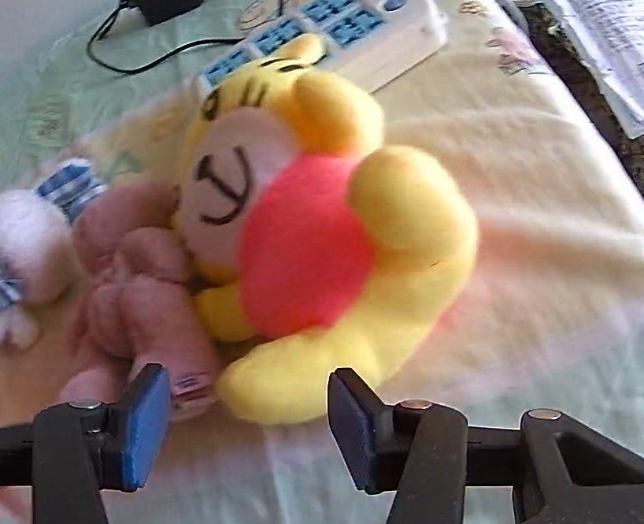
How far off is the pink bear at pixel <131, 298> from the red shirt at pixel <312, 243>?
10.4 cm
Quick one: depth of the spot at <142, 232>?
29.8 cm
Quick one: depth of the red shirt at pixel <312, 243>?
23.2 cm
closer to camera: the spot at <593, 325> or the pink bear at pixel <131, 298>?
the spot at <593, 325>
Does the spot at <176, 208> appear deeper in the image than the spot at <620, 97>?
no
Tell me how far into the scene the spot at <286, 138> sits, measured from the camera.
25.4 cm
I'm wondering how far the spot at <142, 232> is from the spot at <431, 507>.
25.8 cm
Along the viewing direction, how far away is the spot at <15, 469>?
8.2 cm
